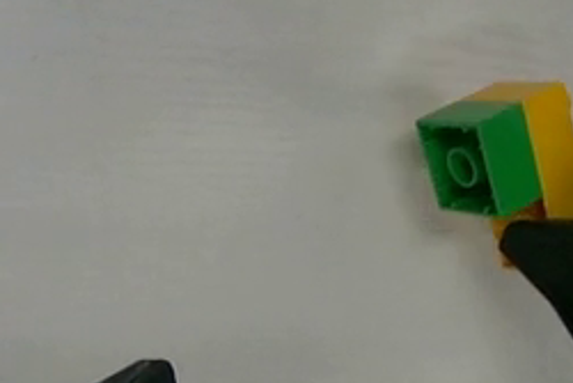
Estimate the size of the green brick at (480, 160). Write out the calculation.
Physical span ≈ 3.6 cm
Endpoints: (467, 102), (492, 214)
Span in the image = √((492 - 467)² + (214 - 102)²) = 115 px
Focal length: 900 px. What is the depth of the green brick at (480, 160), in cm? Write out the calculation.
Depth = focal length × physical span / span in the image = 900 × 3.6 / 115 = 28.2 cm
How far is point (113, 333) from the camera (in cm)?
27.6
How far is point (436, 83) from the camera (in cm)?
32.0
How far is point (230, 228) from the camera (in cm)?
29.0
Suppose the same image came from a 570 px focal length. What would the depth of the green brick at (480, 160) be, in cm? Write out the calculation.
Depth = focal length × physical span / span in the image = 570 × 3.6 / 115 = 17.8 cm
